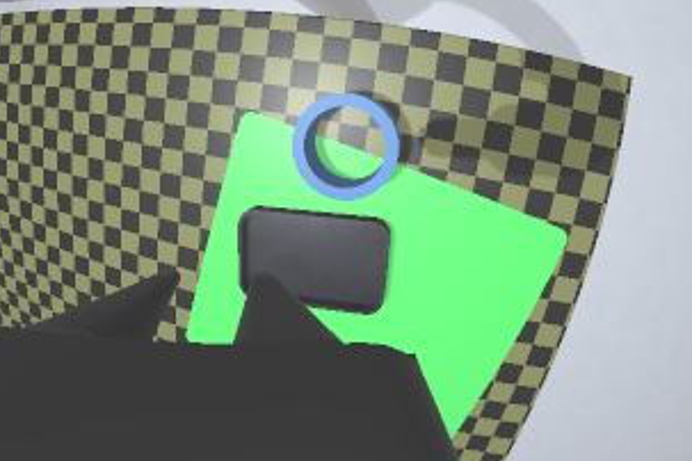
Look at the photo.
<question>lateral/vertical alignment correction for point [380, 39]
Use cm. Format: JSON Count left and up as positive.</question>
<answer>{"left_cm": -10.9, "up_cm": 11.3}</answer>
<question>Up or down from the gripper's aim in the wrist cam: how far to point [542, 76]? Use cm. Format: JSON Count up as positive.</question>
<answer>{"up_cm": 8.5}</answer>
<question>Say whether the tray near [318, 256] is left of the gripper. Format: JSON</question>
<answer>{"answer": false}</answer>
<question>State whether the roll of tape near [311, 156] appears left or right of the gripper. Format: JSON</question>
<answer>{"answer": "right"}</answer>
